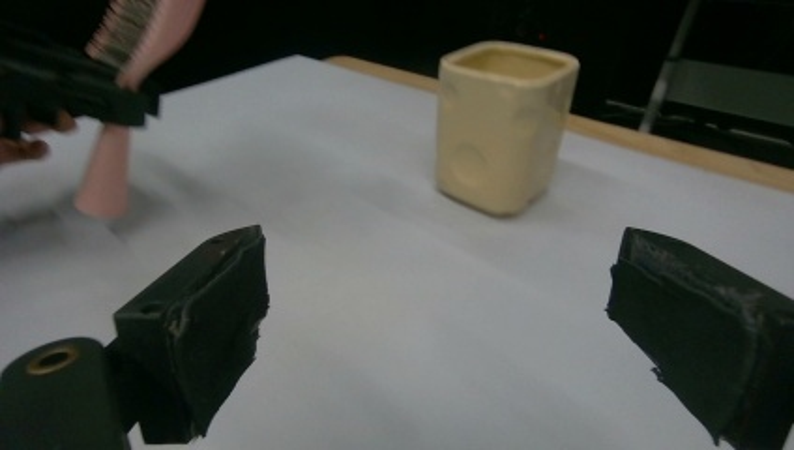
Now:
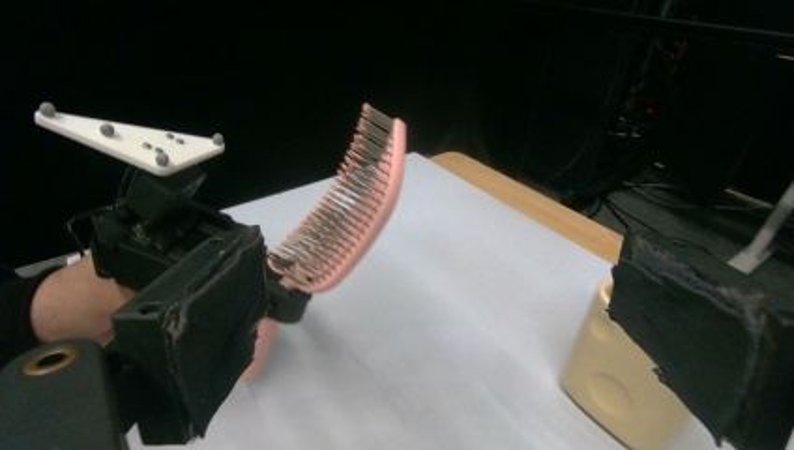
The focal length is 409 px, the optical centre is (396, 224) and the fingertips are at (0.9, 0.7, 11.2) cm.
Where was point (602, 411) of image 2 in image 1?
[467, 188]
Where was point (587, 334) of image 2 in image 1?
[442, 113]
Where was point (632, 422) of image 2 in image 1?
[488, 182]
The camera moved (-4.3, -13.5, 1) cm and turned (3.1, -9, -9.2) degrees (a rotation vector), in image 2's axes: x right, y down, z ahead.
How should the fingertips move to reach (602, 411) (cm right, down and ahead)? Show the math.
Match in image 1: (467, 188)
Lens distortion: small
Corrected for the turn = (467, 188) rotated by (-3.1, 9, 9.2) degrees = (538, 227)
Shift in y = 227 - 411 = -184 px
Pixels from centre = 227 - 224 = 3 px
Depth = (focal length × move down - pixels from centre × move ahead) / shift = (409 × (-13.5) - 3 × 1) / (-184) = (-5521.5 - 3) / (-184) = -5524.5 / (-184) = 30.0 cm
Right of the camera ≈ 15.3 cm
Down from the camera ≈ 13.9 cm
Offset = (right, down, depth) - fingertips = (15.3, 13.9, 30.0) - (0.9, 0.7, 11.2) = (14.4, 13.2, 18.8) cm
Would closing now pinch that exact spot? no
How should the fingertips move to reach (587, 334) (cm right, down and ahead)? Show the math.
Match in image 1: (442, 113)
Lens distortion: small
Corrected for the turn = (442, 113) rotated by (-3.1, 9, 9.2) degrees = (524, 147)
Shift in y = 147 - 334 = -187 px
Pixels from centre = 147 - 224 = -77 px
Depth = (focal length × move down - pixels from centre × move ahead) / shift = (409 × (-13.5) - (-77) × 1) / (-187) = (-5521.5 - (-77)) / (-187) = -5444.5 / (-187) = 29.1 cm
Right of the camera = (x - centre x) × depth / focal length = (587 - 396) × 29.1 / 409 = 13.6 cm
Down from the camera = (y - centre y) × depth / focal length = (334 - 224) × 29.1 / 409 = 7.8 cm
Offset = (right, down, depth) - fingertips = (13.6, 7.8, 29.1) - (0.9, 0.7, 11.2) = (12.7, 7.1, 17.9) cm
Would closing now pinch that exact spot? no
